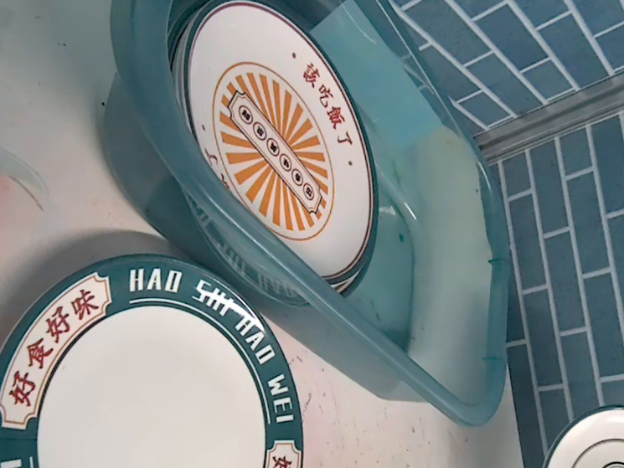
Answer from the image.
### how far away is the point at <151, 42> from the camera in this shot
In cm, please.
26.5

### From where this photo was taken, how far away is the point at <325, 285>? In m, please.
0.304

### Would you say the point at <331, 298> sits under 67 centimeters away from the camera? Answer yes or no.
yes

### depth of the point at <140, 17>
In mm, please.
267

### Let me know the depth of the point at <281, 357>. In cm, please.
36.1

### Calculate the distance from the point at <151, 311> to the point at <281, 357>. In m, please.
0.090

